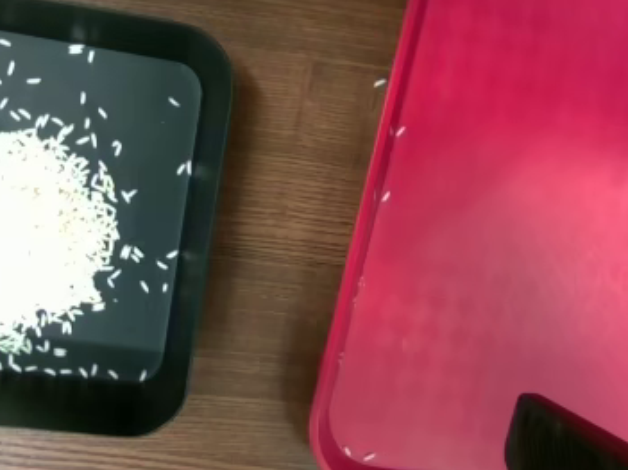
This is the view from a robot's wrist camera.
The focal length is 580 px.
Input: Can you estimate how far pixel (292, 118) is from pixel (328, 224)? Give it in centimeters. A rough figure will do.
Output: Looks like 6 cm.
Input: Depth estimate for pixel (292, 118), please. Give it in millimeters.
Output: I'd say 298 mm.
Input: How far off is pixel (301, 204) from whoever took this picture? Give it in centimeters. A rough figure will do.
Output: Close to 31 cm.
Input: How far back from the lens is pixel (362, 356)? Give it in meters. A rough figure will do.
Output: 0.33 m, roughly.
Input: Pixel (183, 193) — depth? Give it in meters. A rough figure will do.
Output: About 0.29 m.
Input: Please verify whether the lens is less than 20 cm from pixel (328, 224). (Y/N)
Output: N.
